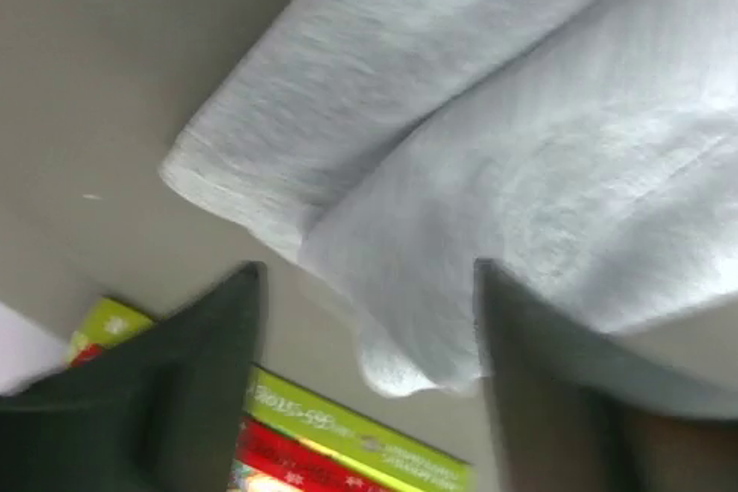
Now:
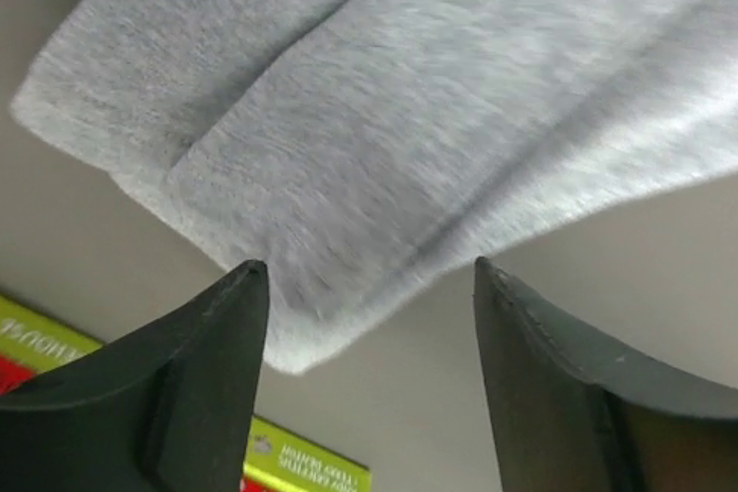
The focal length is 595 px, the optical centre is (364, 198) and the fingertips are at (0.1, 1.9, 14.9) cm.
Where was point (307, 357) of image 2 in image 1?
[412, 384]
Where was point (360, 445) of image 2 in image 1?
[465, 444]
